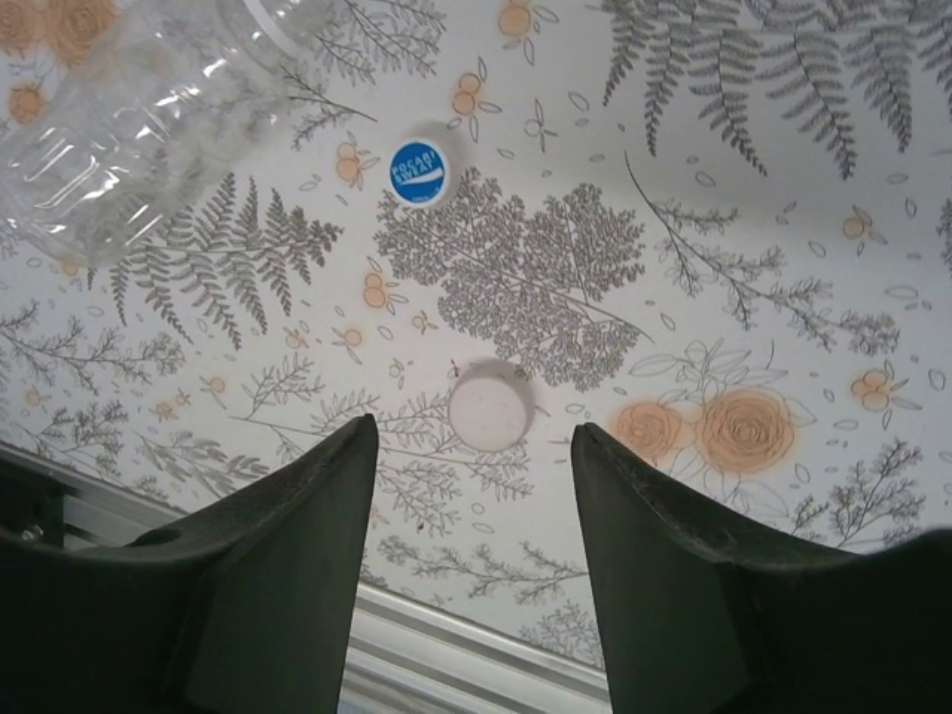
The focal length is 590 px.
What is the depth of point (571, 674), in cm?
31.2
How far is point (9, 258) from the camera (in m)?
0.332
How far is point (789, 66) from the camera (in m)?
0.215
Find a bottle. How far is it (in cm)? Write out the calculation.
Position in the image: (176, 89)
Edge pixels: (95, 45), (228, 169)
Span in pixels = √((228 − 95)² + (169 − 45)²) = 182 px
Physical span ≈ 8.5 cm
Distance from the camera = focal length × physical span / span in pixels = 590 × 8.5 / 182 = 27.6 cm
